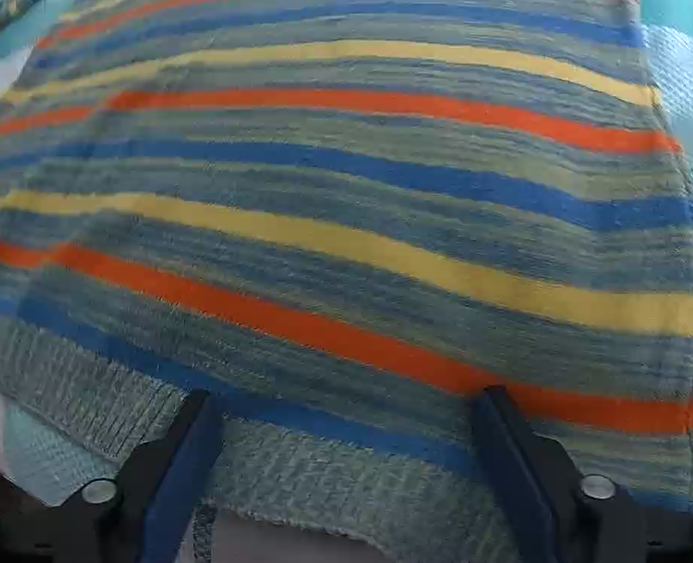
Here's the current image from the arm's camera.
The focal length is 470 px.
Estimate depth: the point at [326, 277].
11.7 centimetres
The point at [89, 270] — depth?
13.8 centimetres
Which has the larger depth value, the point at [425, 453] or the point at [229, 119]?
the point at [229, 119]
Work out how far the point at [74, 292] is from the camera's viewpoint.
13.6 centimetres
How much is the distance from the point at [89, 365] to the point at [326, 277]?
7.6 centimetres
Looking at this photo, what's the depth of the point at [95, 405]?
11.4 centimetres
